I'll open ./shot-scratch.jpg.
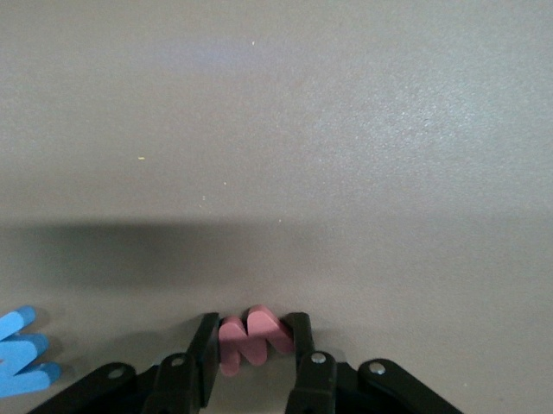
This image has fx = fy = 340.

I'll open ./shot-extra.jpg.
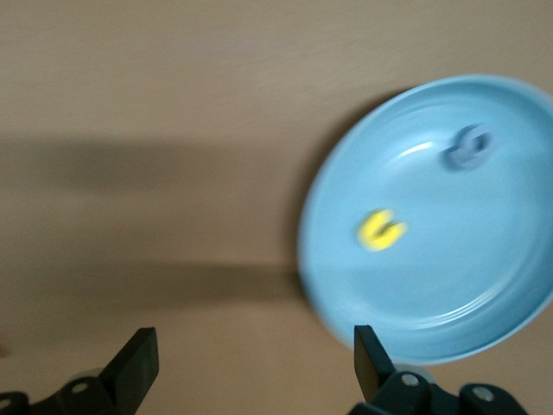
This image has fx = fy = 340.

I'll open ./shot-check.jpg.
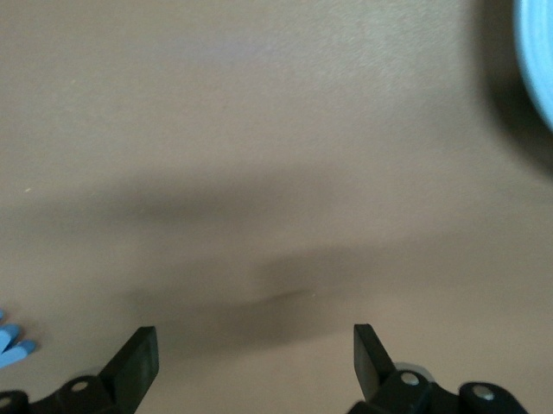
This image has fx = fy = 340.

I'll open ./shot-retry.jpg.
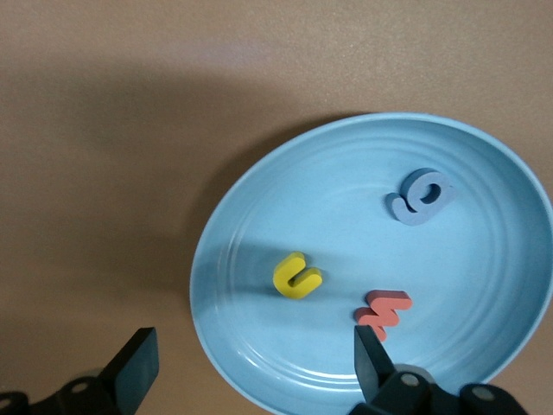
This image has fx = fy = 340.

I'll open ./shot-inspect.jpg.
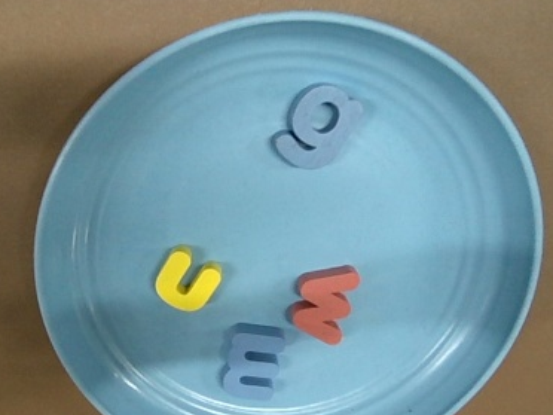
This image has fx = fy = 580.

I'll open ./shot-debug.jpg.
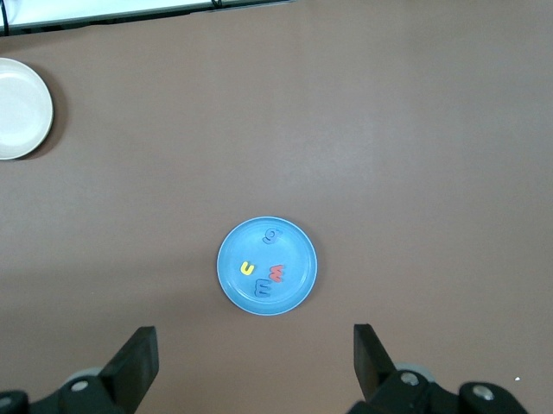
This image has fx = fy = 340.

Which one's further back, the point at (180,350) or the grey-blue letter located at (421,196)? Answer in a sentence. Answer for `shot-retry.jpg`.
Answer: I think the point at (180,350).
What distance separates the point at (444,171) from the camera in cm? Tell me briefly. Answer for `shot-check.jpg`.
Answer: Somewhere near 19.3 cm.
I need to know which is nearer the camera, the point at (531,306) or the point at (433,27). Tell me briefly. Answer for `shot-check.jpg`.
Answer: the point at (433,27)
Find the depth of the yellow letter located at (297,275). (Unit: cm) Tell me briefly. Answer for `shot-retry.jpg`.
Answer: 19.6 cm from the camera.
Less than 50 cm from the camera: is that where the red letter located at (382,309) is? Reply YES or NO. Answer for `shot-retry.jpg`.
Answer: YES.
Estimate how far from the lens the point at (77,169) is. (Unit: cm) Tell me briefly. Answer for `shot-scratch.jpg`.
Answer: Looks like 15.3 cm.
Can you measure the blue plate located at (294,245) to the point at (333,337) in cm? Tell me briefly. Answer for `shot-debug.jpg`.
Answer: Approximately 20.9 cm.
